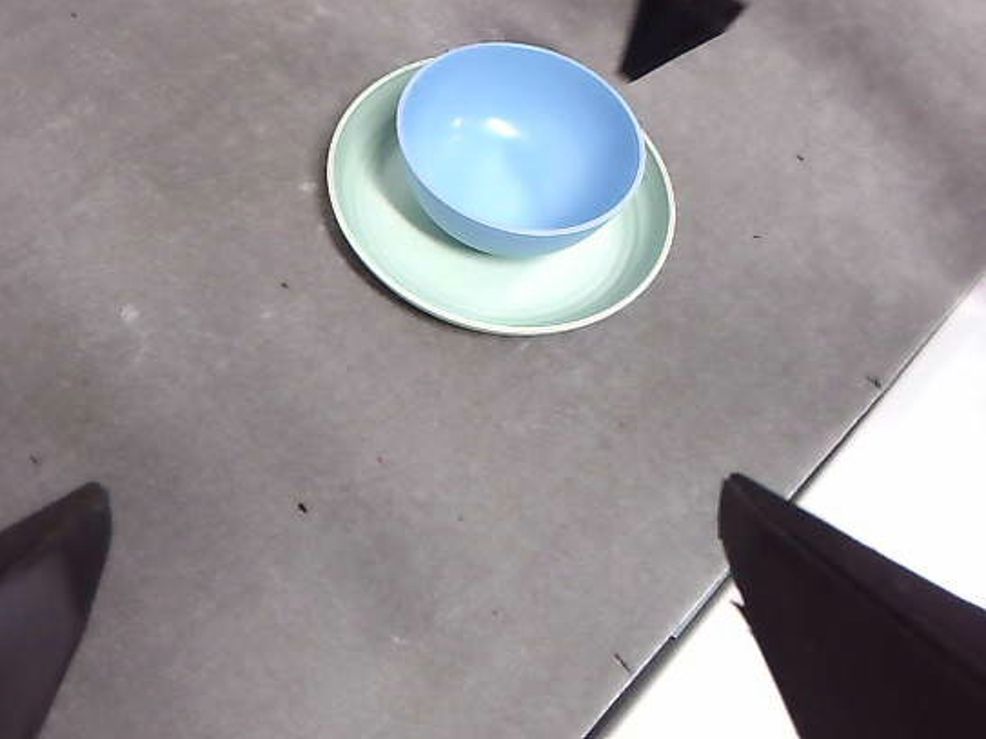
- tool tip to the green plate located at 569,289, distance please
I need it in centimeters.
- Roughly 34.7 cm.
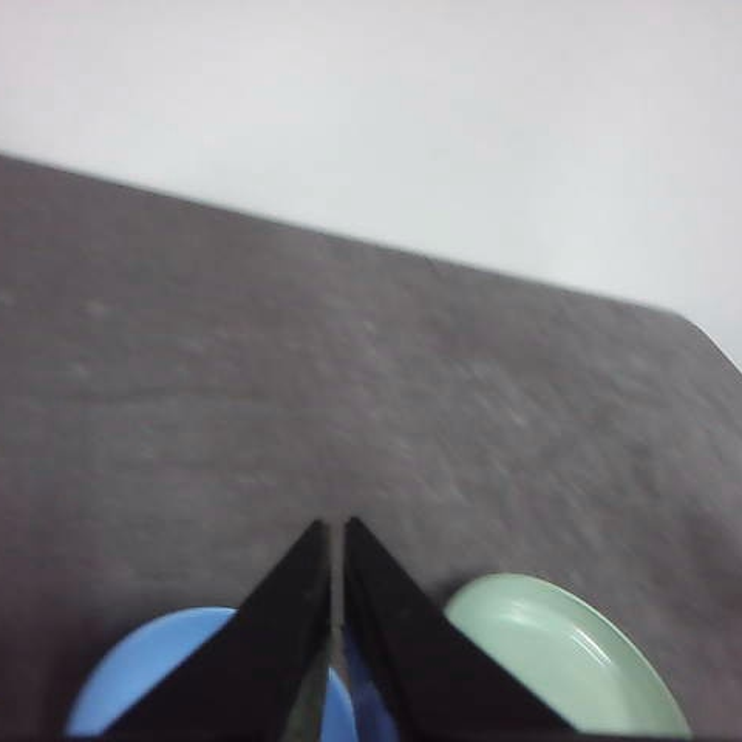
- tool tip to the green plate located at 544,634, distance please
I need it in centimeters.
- Roughly 43.1 cm.
